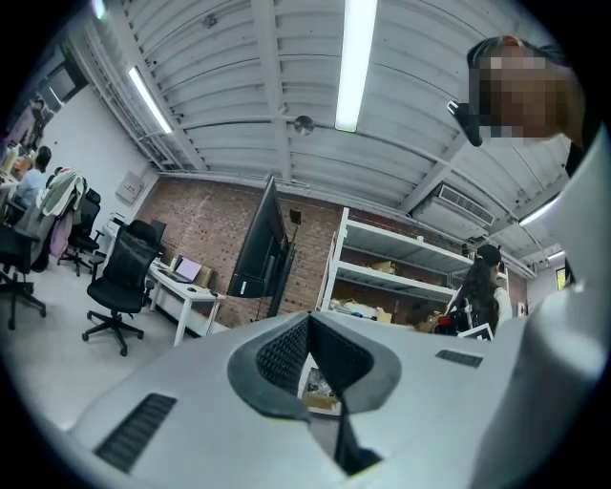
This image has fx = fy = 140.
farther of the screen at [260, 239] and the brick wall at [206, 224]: brick wall
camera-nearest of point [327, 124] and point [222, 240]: point [327, 124]
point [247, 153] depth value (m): 2.11
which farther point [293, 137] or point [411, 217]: point [411, 217]
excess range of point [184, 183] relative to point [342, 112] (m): 1.54
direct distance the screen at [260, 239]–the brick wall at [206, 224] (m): 1.93
